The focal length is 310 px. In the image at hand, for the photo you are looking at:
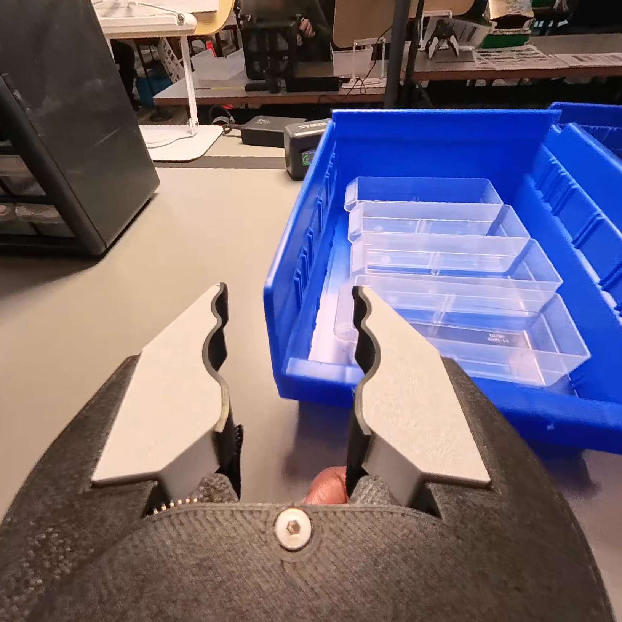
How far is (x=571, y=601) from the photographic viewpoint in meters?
0.048

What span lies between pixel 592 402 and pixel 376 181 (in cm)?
28.4

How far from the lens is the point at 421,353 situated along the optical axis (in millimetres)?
97

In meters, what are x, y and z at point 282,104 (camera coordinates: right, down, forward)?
(-0.149, -1.028, 1.549)

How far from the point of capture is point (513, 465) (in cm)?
6.7

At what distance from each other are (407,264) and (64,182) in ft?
1.065

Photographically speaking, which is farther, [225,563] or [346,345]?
[346,345]

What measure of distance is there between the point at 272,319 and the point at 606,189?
9.96 inches

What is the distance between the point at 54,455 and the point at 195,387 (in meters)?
0.031

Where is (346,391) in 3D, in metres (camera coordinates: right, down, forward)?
(0.018, 0.043, 0.165)

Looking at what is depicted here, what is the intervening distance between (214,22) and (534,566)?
2.155 feet

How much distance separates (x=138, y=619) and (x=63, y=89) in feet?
1.250

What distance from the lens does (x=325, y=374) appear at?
166 mm

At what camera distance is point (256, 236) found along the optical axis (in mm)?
354

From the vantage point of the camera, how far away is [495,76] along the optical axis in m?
1.372

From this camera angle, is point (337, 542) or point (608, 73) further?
point (608, 73)

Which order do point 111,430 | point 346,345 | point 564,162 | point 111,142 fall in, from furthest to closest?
point 111,142 > point 564,162 > point 346,345 > point 111,430

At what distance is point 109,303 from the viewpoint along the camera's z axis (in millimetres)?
282

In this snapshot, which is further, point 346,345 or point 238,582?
point 346,345

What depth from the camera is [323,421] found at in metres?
0.205

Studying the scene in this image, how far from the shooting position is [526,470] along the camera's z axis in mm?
66

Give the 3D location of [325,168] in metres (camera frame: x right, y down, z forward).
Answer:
(0.011, -0.124, 0.272)

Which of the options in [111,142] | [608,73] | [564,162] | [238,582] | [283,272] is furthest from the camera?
[608,73]
